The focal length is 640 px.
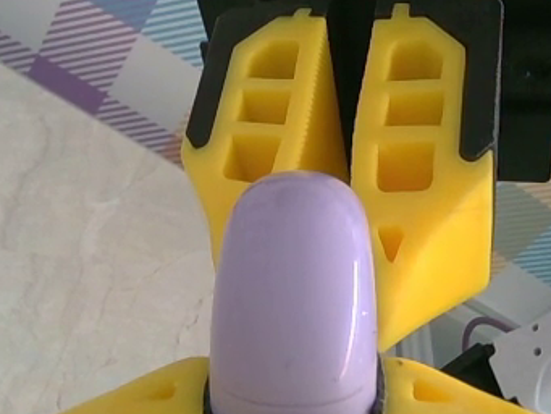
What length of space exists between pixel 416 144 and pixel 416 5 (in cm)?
3.4

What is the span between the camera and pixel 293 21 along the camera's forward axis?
13.7cm

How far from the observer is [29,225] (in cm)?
51.7

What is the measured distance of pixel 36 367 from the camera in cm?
43.8

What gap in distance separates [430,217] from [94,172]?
0.54 metres

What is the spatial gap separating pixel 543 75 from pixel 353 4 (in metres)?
0.05

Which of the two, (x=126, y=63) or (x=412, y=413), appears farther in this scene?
(x=126, y=63)

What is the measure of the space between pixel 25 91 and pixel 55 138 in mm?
68

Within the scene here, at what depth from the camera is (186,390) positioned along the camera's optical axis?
0.08 metres

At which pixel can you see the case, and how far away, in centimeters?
[293,319], 6.9 centimeters

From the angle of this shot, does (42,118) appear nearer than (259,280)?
No

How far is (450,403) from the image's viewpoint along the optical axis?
0.07m

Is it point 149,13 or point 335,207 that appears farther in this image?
point 149,13

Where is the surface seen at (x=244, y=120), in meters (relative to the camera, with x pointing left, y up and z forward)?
(0.006, 0.018, 0.133)

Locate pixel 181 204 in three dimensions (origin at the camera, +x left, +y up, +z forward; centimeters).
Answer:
(9.4, 0.3, 64.4)

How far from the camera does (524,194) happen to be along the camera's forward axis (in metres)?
0.74

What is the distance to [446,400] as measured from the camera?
0.07 metres

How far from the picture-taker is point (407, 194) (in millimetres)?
109
